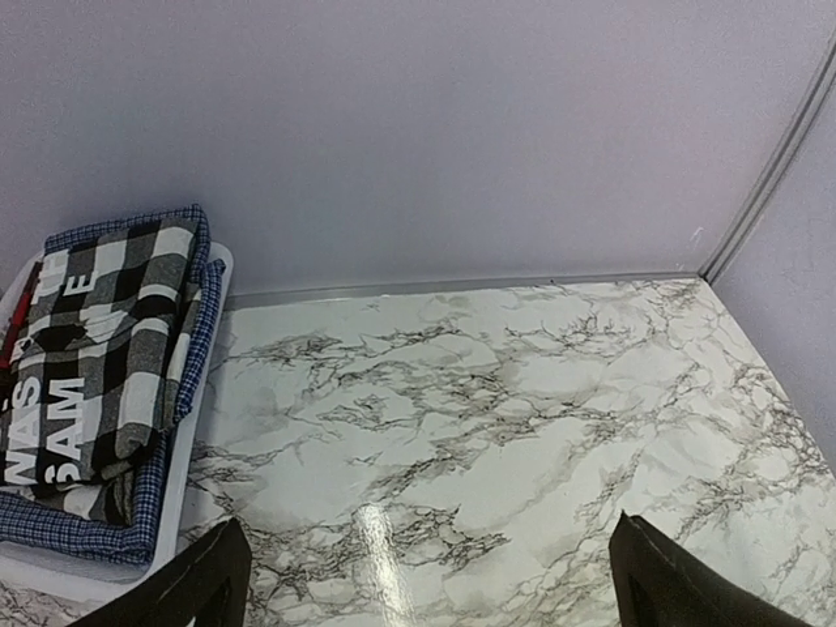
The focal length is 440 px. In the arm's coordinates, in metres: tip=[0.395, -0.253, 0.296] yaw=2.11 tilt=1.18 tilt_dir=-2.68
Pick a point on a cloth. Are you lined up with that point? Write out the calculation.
Cloth: at (85, 534)
Going straight down, the gripper lands at: (369, 622)
Error right in the image ≈ -0.228 m
Error up in the image ≈ 0.020 m
Image right, in the arm's axes = (cos(yaw), sin(yaw)) = (cos(2.11), sin(2.11)) = (-0.513, 0.858)
Image up, in the arm's axes = (-sin(yaw), cos(yaw)) = (-0.858, -0.513)
Move = error right × image right + error up × image up = -0.228 × (-0.513, 0.858) + 0.020 × (-0.858, -0.513) = (0.100, -0.206) m
Goal = tip + move = (0.395, -0.253) + (0.100, -0.206) = (0.495, -0.459) m
Distance to move = √(0.100² + (-0.206)²) = 0.229 m
Lined up (within 0.02 m)? 0.229 ≥ 0.02, so no
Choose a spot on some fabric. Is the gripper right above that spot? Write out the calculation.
Fabric: at (94, 397)
Going straight down, the gripper lands at: (369, 622)
Error right in the image ≈ -0.239 m
Error up in the image ≈ 0.123 m
Image right, in the arm's axes = (cos(yaw), sin(yaw)) = (cos(2.11), sin(2.11)) = (-0.513, 0.858)
Image up, in the arm's axes = (-sin(yaw), cos(yaw)) = (-0.858, -0.513)
Move = error right × image right + error up × image up = -0.239 × (-0.513, 0.858) + 0.123 × (-0.858, -0.513) = (0.017, -0.268) m
Goal = tip + move = (0.395, -0.253) + (0.017, -0.268) = (0.412, -0.521) m
Distance to move = √(0.017² + (-0.268)²) = 0.269 m
Lined up (within 0.02 m)? 0.269 ≥ 0.02, so no
